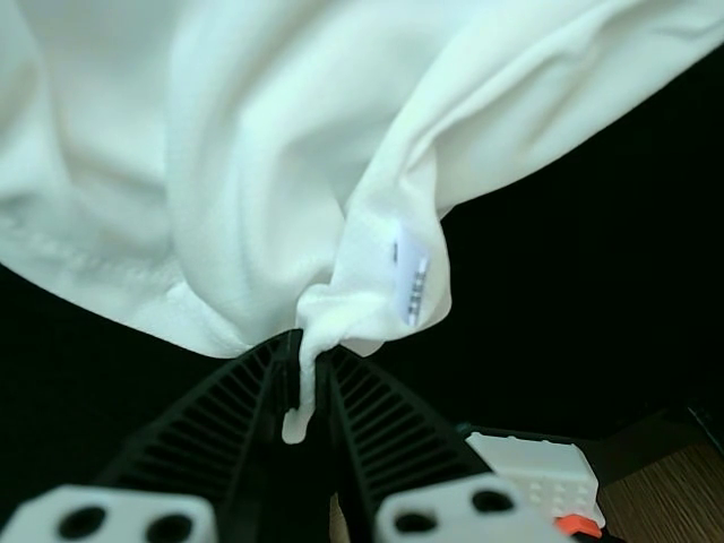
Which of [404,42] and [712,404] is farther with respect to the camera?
[712,404]

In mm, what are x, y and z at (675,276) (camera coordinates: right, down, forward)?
(103, 4, 163)

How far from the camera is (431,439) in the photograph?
11.1cm

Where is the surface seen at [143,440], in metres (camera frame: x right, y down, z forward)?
(-0.042, 0.036, 0.106)

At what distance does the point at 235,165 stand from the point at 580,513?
0.198 meters

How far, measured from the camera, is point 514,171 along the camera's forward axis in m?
0.161

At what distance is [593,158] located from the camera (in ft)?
0.455

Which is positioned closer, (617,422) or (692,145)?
(692,145)

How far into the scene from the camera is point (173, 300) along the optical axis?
176mm

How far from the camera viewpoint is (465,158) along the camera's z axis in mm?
156

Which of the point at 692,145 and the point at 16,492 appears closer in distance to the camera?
the point at 692,145

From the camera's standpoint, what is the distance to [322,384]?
0.142m

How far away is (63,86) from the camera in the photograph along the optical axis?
13.8 cm

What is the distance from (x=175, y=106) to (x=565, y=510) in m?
0.213

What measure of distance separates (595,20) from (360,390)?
11.4 cm

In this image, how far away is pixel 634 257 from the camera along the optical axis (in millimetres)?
157

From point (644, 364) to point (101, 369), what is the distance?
188 millimetres

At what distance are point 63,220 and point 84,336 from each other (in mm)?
36

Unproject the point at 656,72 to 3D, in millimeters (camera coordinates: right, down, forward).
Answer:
(88, -55, 147)

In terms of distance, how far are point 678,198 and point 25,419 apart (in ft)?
0.717

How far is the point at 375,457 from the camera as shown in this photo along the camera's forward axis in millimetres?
107
